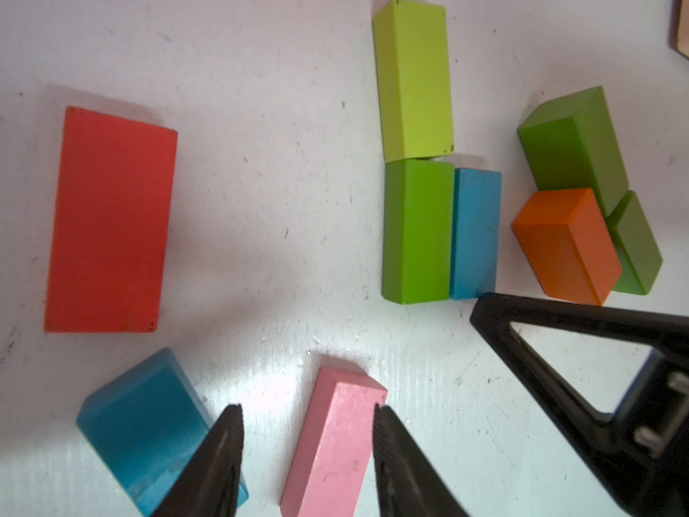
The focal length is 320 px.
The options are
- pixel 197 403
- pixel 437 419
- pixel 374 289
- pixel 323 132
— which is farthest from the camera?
pixel 437 419

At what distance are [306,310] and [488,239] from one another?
10.0cm

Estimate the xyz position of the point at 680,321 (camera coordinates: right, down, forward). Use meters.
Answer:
(0.121, 0.021, 0.134)

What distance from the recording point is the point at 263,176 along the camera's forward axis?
121 mm

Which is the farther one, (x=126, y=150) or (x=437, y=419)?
(x=437, y=419)

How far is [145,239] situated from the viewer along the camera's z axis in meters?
0.09

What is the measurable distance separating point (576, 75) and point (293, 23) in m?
0.20

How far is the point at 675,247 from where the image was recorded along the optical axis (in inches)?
12.44

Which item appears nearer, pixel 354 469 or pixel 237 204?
pixel 237 204

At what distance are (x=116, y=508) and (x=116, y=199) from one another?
103mm

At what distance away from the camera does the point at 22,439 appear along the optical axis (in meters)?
0.09

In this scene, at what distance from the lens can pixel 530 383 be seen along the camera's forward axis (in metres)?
0.16

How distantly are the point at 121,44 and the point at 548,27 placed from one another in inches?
9.11

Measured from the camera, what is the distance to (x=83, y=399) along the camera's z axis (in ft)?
0.32

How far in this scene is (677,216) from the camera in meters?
0.31

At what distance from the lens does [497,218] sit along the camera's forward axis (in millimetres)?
174

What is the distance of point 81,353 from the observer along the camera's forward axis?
0.10 meters

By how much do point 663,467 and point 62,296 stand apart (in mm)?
202

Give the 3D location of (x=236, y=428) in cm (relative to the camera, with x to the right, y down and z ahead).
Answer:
(-3.1, 4.5, 8.9)

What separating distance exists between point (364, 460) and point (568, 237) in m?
0.15

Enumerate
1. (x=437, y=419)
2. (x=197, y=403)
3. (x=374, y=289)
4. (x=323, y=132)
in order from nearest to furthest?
(x=197, y=403), (x=323, y=132), (x=374, y=289), (x=437, y=419)

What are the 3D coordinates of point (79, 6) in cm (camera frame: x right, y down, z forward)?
(-8.3, -7.3, 8.6)

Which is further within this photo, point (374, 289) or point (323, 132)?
point (374, 289)
